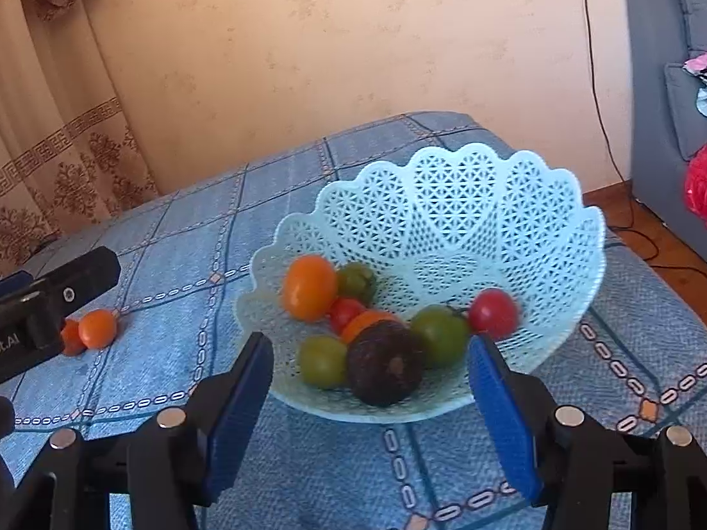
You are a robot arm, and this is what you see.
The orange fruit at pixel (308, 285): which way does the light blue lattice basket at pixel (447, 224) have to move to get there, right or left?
Left.
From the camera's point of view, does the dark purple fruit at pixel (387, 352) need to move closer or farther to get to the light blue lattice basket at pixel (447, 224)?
Farther.
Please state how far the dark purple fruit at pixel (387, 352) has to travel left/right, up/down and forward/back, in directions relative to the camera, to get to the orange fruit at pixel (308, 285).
45 millimeters left, 24 millimeters up, 62 millimeters forward.
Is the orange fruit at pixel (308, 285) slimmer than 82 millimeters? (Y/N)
Y.
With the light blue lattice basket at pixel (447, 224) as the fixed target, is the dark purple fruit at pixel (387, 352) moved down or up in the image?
Up.
